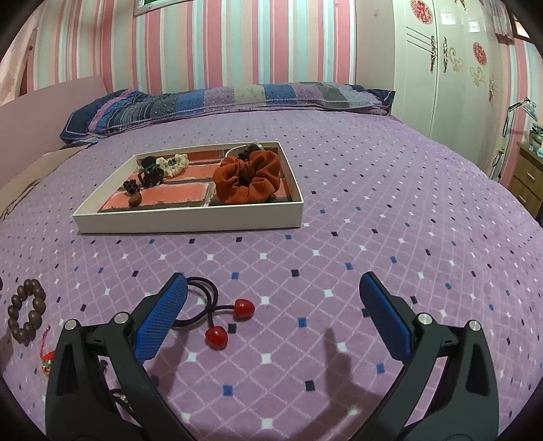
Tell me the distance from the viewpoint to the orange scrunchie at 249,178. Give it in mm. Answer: I'd estimate 281 mm.
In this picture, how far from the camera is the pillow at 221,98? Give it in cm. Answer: It's about 96.2 cm away.
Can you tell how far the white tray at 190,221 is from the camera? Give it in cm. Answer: 22.2 cm or so.
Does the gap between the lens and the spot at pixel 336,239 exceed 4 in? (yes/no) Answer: yes
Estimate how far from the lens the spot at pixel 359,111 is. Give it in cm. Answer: Looks like 104.7 cm.
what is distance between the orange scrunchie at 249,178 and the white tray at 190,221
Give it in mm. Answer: About 102 mm, straight-line.
